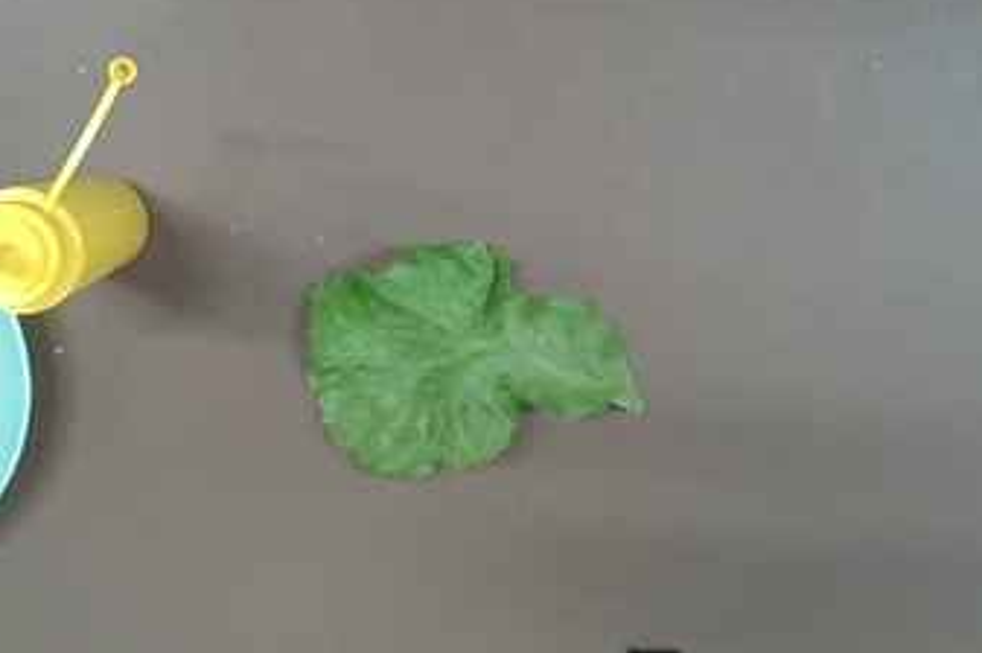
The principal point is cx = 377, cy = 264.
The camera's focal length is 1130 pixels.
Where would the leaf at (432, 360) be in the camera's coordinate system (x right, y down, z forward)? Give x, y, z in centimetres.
[2.7, 4.7, 55.9]
